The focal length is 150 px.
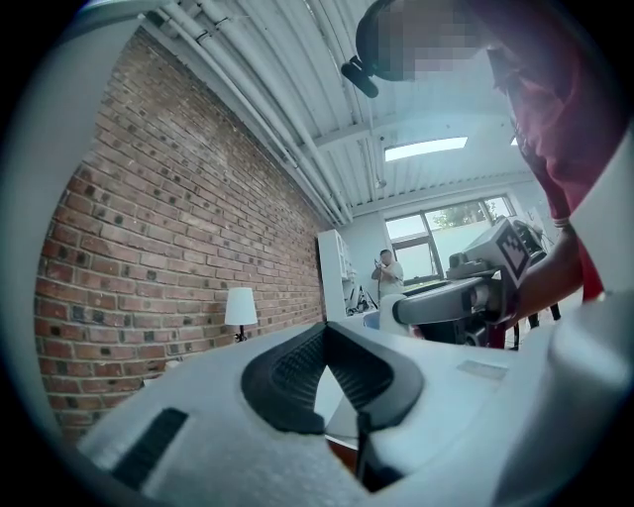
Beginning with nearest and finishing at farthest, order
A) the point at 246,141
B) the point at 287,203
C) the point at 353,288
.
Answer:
the point at 246,141 → the point at 287,203 → the point at 353,288

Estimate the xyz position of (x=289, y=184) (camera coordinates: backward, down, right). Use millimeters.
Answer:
(-1737, -856, -386)

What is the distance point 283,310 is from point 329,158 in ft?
6.972

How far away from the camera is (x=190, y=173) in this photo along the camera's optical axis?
2.016ft

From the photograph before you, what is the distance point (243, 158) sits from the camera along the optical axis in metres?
1.034

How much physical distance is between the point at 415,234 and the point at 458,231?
98.4 centimetres

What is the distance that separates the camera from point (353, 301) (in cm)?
201.1

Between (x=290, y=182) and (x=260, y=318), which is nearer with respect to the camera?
(x=260, y=318)

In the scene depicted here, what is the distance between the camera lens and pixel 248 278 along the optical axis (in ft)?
2.988

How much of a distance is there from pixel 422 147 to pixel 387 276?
183.1cm

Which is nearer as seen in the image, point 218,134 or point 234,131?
point 218,134

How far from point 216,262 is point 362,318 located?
1.561 metres

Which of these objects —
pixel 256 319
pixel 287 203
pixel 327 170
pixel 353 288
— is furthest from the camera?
pixel 353 288

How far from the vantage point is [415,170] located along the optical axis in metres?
2.261

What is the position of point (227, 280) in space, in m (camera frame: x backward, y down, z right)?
(-0.765, 0.155, -0.533)

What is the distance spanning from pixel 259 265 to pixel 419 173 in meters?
3.075

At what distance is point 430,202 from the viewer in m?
2.686

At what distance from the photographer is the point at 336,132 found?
156.5 centimetres

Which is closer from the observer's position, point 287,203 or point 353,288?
point 287,203

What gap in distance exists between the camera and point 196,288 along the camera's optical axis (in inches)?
23.12

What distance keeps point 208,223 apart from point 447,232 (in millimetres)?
3883

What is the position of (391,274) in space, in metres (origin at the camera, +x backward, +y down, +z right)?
(-2.105, 0.319, 1.058)

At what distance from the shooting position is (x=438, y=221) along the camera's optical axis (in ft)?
9.119
